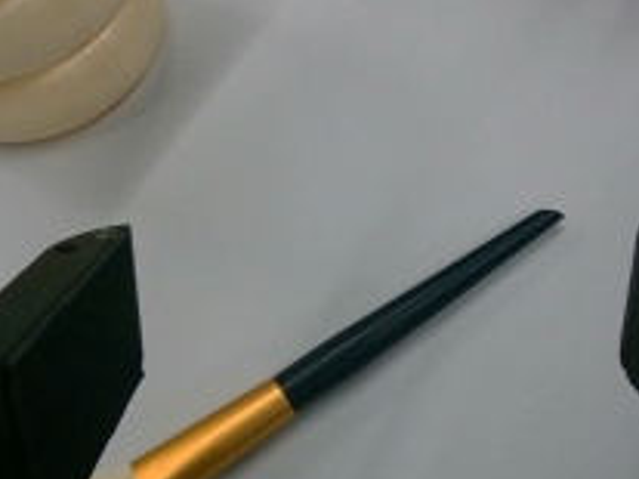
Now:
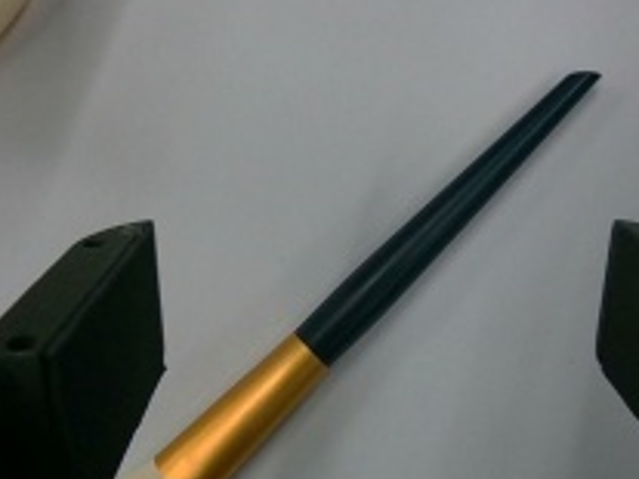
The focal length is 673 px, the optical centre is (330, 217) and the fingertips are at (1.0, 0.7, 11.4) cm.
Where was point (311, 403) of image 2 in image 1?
[278, 439]
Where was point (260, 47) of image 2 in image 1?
[294, 153]
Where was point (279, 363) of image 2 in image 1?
[252, 400]
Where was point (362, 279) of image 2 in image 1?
[339, 342]
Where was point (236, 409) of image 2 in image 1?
[207, 433]
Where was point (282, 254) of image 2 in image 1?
[275, 316]
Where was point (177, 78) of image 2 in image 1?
[224, 165]
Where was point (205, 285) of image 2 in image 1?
[204, 331]
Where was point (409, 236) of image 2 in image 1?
[385, 313]
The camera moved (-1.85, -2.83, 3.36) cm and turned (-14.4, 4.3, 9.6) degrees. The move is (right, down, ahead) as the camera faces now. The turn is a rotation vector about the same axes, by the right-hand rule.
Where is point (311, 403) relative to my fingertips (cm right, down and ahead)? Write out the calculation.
Match in image 1: (278, 439)
Lens distortion: small
Without the rotation = (278, 439) rotated by (14.4, -4.3, -9.6) degrees = (253, 273)
Shift in y = 273 - 403 = -130 px
Pixels from centre = 273 - 217 = 56 px
Depth = (focal length × move down - pixels from centre × move ahead) / shift = (673 × (-2.83) - 56 × 3.36) / (-130) = (-1904.59 - 188.16) / (-130) = -2092.75 / (-130) = 16.1 cm
Right of the camera = (x - centre x) × depth / focal length = (311 - 330) × 16.1 / 673 = -0.5 cm
Down from the camera = (y - centre y) × depth / focal length = (403 - 217) × 16.1 / 673 = 4.4 cm
From the fingertips = (right, down, depth) - fingertips = (-0.5, 4.4, 16.1) - (1.0, 0.7, 11.4) = (-1.5, 3.7, 4.7) cm
Would closing now pinch that exact spot? no
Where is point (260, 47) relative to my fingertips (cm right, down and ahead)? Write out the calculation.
Match in image 1: (294, 153)
Lens distortion: small
Without the rotation = (294, 153) rotated by (14.4, -4.3, -9.6) degrees = (214, -14)
Shift in y = -14 - 47 = -61 px
Pixels from centre = -14 - 217 = -231 px
Depth = (focal length × move down - pixels from centre × move ahead) / shift = (673 × (-2.83) - (-231) × 3.36) / (-61) = (-1904.59 - (-776.16)) / (-61) = -1128.43 / (-61) = 18.5 cm
Right of the camera = (x - centre x) × depth / focal length = (260 - 330) × 18.5 / 673 = -1.9 cm
Down from the camera = (y - centre y) × depth / focal length = (47 - 217) × 18.5 / 673 = -4.7 cm
From the fingertips = (right, down, depth) - fingertips = (-1.9, -4.7, 18.5) - (1.0, 0.7, 11.4) = (-2.9, -5.4, 7.1) cm
Would closing now pinch that exact spot? no
